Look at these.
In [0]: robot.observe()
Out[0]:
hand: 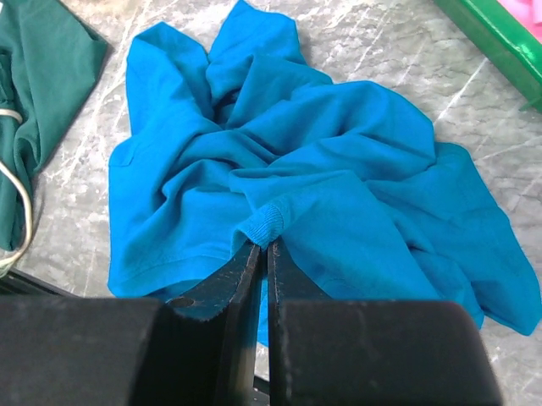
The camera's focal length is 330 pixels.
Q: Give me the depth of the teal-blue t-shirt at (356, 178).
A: Around 18.6 cm.
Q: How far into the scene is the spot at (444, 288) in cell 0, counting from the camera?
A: Around 19.8 cm.
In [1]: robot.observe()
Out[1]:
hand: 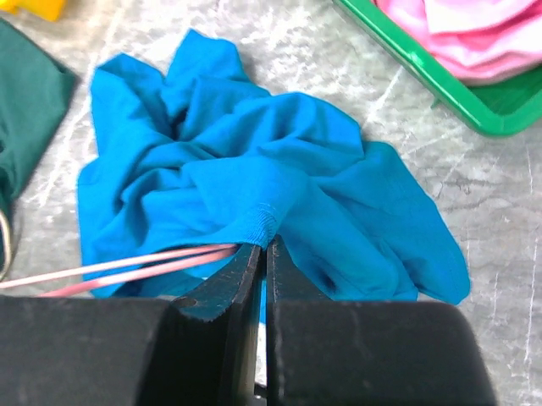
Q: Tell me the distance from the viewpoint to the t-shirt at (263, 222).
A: Around 14.0 cm.
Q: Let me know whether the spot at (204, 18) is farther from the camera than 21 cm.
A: Yes.
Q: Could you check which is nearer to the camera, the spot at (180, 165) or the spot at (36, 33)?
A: The spot at (180, 165).
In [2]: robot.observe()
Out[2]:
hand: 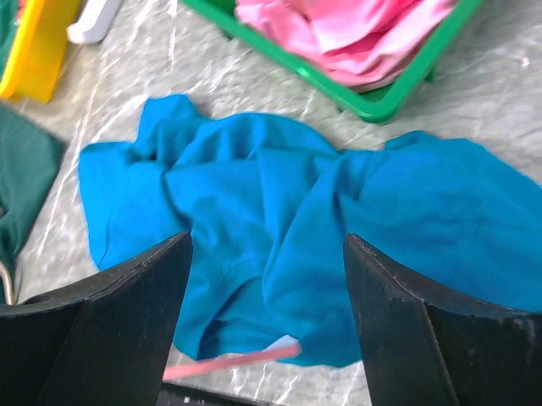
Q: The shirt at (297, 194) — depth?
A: Around 24.5 cm.
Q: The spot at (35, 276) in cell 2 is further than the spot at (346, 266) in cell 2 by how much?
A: Around 28.2 cm.
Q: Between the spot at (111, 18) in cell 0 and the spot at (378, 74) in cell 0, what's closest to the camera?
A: The spot at (378, 74) in cell 0.
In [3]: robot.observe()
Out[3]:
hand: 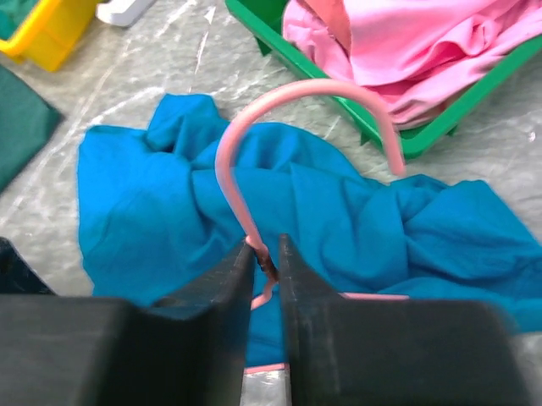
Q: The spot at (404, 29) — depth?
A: Around 26.0 cm.
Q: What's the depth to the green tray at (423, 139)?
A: Around 23.6 cm.
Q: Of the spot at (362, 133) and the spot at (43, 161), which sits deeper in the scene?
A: The spot at (43, 161).
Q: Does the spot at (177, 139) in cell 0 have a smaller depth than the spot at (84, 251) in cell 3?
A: Yes.
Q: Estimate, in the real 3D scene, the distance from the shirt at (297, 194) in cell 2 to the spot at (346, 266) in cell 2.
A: Around 10.8 cm.
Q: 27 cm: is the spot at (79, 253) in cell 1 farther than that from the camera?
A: Yes.
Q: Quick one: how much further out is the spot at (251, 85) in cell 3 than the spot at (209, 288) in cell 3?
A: Around 27.4 cm.
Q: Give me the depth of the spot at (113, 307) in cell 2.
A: Around 8.1 cm.
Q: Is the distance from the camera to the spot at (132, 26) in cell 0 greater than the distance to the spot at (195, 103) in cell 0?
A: Yes.
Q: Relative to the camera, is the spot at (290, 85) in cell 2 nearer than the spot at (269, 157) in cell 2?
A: No.
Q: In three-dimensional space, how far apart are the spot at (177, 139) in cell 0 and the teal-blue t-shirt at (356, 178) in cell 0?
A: Around 11.5 cm.
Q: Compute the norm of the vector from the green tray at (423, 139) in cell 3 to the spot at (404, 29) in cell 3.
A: Around 9.5 cm.
